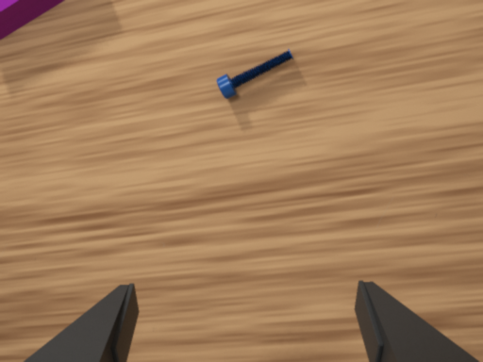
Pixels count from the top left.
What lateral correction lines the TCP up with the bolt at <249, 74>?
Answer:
right by 4 millimeters
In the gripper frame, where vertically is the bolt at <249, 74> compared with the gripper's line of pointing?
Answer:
up by 5 millimeters
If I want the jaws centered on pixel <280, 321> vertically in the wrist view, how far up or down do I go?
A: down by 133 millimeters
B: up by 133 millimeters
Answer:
A
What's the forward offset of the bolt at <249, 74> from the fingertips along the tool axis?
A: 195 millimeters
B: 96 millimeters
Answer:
A
